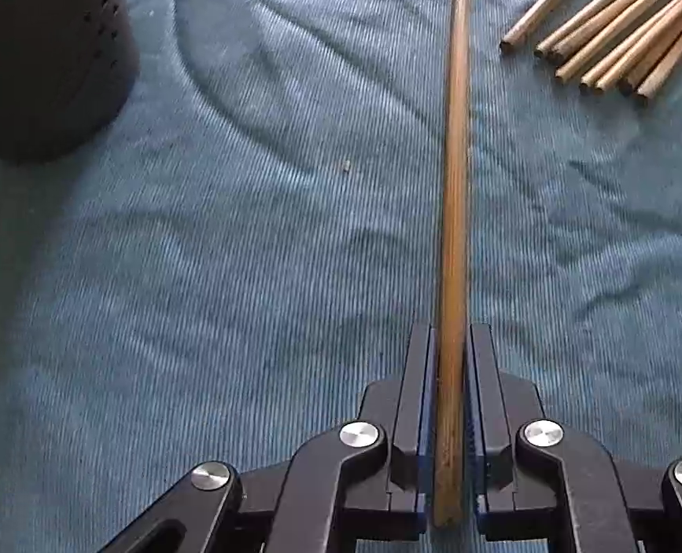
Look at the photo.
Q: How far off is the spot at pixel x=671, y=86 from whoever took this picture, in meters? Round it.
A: Roughly 0.18 meters from the viewpoint.
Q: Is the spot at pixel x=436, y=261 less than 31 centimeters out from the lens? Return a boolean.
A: true
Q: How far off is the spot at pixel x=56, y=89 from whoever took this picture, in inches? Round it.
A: Estimated at 5 inches.
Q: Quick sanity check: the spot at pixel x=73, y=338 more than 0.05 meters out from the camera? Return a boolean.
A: true
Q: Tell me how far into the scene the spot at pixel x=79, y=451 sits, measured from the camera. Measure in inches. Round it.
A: Approximately 5 inches.
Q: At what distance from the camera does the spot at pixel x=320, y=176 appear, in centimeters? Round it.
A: Somewhere near 15 centimeters.
